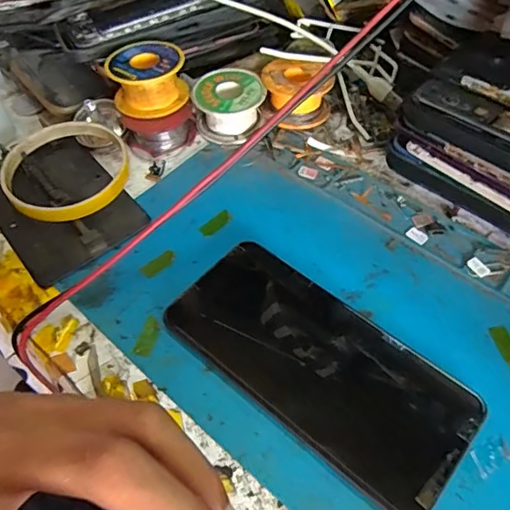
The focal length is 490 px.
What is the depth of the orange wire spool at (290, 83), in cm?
37.1
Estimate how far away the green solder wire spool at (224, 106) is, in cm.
37.1
